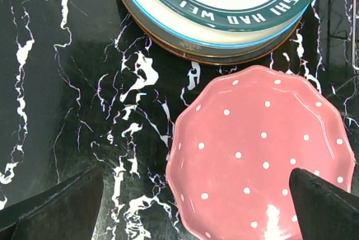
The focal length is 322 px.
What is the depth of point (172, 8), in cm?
26.4
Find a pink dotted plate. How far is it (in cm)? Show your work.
Location: (261, 165)
Edge pixels: (197, 238), (321, 94)
Apparent size = sqrt((321 - 197)^2 + (238 - 94)^2) = 190 px
Real size ≈ 19.3 cm
Depth = focal length * real size / apparent size = 322 * 19.3 / 190 = 32.7 cm
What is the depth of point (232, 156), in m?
0.320
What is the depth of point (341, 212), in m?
0.097
